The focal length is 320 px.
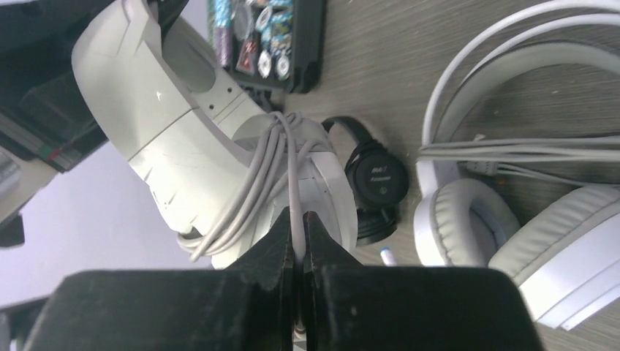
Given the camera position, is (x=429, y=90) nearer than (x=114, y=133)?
No

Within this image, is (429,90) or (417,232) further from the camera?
(429,90)

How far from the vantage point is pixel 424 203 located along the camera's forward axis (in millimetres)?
268

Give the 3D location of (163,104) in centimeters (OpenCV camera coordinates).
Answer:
(-6.2, -3.3, 13.7)

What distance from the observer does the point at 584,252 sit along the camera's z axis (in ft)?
0.56

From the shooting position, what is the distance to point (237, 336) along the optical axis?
0.108 feet

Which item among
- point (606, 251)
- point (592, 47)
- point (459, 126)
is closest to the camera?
point (606, 251)

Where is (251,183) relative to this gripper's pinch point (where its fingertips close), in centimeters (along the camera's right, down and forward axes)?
(-2.3, -1.6, 0.3)

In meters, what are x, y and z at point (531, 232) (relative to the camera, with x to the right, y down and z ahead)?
(0.136, 0.032, 0.189)

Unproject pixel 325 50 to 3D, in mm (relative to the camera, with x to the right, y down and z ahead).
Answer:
(28, -186, 456)

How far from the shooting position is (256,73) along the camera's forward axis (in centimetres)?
52.9

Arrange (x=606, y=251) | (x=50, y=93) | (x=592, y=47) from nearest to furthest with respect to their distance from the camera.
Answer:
(x=50, y=93) < (x=606, y=251) < (x=592, y=47)

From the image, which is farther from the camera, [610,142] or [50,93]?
[610,142]

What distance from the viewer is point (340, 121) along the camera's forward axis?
0.40 m

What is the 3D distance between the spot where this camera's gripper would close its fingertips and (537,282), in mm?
151

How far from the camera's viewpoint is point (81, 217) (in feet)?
2.21

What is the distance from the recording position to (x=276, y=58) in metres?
0.47

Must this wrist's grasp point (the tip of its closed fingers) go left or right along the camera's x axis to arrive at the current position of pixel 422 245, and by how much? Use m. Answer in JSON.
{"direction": "right", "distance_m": 0.098}

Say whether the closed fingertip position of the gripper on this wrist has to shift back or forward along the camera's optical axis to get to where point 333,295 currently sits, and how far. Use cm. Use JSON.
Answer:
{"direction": "back", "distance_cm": 11.7}

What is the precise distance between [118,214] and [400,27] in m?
0.69

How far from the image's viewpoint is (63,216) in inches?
25.78

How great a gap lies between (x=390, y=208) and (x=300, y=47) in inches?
9.85

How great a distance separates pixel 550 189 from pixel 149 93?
0.979ft

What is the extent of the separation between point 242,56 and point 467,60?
39.1cm

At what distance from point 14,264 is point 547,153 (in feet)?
2.82

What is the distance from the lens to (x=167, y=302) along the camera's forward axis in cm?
3.2

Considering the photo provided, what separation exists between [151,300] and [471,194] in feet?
0.87
